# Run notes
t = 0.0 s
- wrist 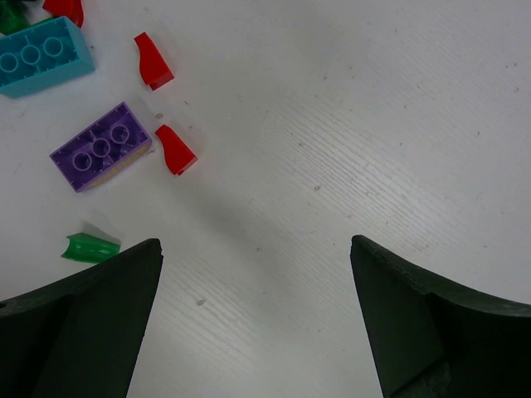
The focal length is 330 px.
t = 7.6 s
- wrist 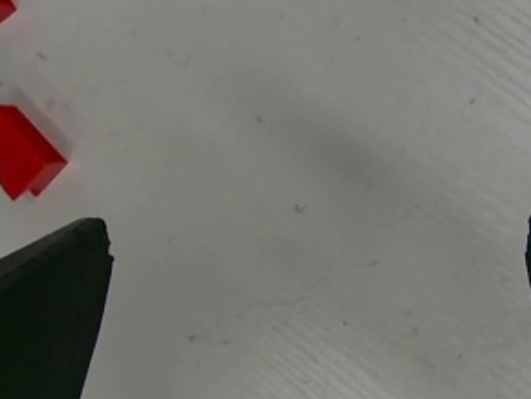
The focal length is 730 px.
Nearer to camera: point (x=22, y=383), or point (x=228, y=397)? Point (x=22, y=383).
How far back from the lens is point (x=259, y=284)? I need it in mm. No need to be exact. Around 268 mm.
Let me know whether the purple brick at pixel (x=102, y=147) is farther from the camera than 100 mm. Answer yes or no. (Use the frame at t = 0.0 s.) Yes.
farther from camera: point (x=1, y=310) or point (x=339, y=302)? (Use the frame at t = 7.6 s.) Point (x=339, y=302).
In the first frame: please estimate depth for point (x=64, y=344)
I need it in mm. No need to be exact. Around 78 mm.
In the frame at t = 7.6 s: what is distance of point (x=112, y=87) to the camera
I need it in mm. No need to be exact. Around 276 mm.
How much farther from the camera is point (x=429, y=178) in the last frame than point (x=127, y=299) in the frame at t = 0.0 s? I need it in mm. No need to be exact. 136 mm.
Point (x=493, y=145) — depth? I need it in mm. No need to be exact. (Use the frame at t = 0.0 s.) Around 248 mm.
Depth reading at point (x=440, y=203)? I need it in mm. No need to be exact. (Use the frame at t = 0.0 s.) Around 250 mm.
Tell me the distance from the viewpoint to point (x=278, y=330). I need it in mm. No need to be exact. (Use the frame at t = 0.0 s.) Around 252 mm.
